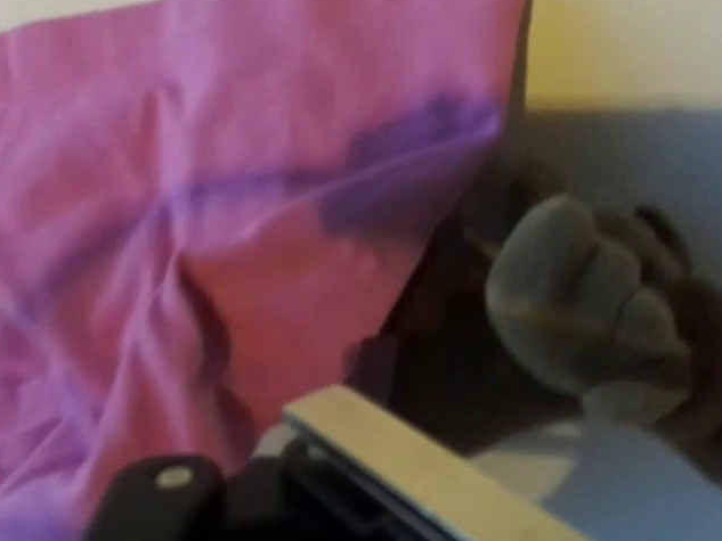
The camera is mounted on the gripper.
Which is the more faraway one, pixel x=115, y=65 or pixel x=660, y=521?
Pixel x=660, y=521 is further.
Which is the more faraway one, pixel x=613, y=437 or pixel x=327, y=497?
Pixel x=613, y=437 is further.
Which is the more faraway one, pixel x=347, y=452 or pixel x=54, y=97?
Pixel x=54, y=97 is further.
distance from pixel x=54, y=97 to pixel x=720, y=286?
~220 mm
I'm wondering how far pixel x=613, y=437 is from pixel x=660, y=521.
approx 44 mm
